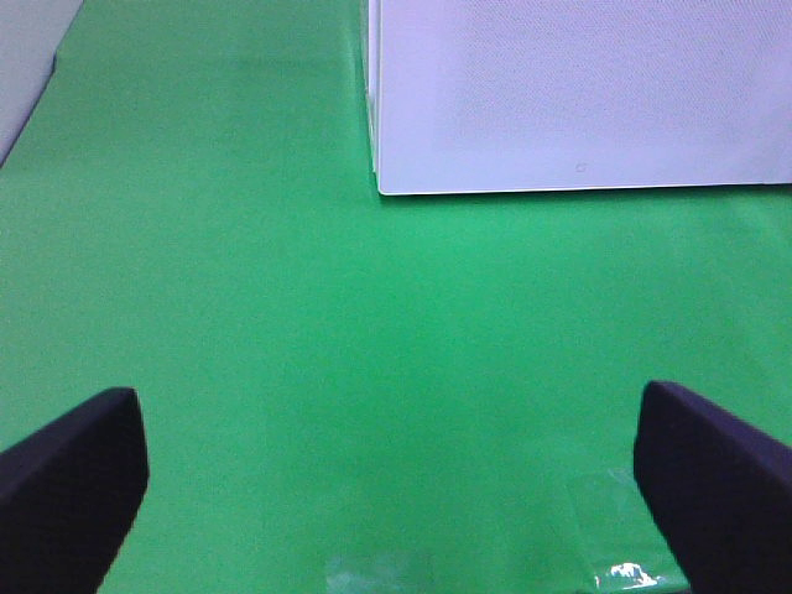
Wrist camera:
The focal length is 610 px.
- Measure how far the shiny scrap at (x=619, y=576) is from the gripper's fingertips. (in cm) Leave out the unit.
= 29.3
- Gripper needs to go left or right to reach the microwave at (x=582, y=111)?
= right
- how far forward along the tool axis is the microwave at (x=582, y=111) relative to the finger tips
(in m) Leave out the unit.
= 0.396
